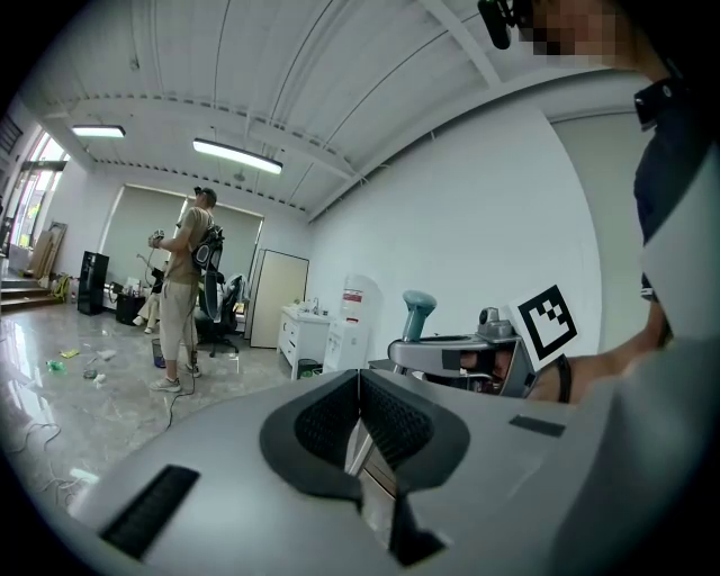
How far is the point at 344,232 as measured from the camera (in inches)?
95.85

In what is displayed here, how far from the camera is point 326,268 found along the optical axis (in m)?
2.718

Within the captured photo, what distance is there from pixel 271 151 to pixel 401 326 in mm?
2820

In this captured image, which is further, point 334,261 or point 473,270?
point 334,261

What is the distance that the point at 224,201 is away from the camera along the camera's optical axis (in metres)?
2.749

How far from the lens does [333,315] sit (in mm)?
2239

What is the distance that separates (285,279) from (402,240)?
8.271 ft

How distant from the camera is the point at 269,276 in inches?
118.69

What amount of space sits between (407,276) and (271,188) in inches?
125.55

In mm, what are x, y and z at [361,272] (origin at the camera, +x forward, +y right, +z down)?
(1906, 29, -151)

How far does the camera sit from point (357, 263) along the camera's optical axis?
2011 mm

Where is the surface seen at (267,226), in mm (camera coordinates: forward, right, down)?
(3311, -1980, -1287)

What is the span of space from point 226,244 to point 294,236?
1.454 meters

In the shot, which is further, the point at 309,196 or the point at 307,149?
the point at 309,196

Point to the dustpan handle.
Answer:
(419, 308)

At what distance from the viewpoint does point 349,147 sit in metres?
1.842

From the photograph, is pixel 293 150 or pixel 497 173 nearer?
pixel 497 173

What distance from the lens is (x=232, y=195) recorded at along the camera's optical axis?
2.809 metres
